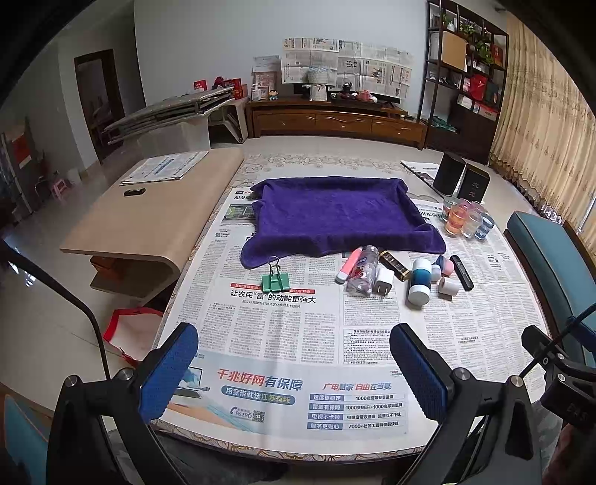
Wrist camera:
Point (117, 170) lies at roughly 207 cm from the camera.
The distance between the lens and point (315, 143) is 191 cm.
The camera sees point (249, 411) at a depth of 23 cm.
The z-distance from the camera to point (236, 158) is 64 cm.
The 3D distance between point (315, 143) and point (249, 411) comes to 210 cm.
